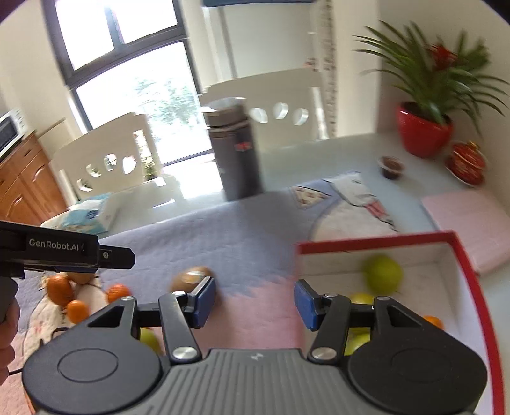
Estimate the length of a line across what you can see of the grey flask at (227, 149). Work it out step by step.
Physical size ~ 6.8 cm
Endpoints: (213, 153), (254, 143)
Size in the image = sqrt((254 - 213)**2 + (153 - 143)**2) = 42 px
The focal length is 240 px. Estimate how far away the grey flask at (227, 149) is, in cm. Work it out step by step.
Depth = focal length * physical size / size in the image = 240 * 6.8 / 42 = 38.9 cm
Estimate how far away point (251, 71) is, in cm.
88.0
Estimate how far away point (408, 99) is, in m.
0.489
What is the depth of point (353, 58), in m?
0.526
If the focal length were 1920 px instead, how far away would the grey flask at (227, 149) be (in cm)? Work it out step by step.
Depth = focal length * physical size / size in the image = 1920 * 6.8 / 42 = 310.9 cm
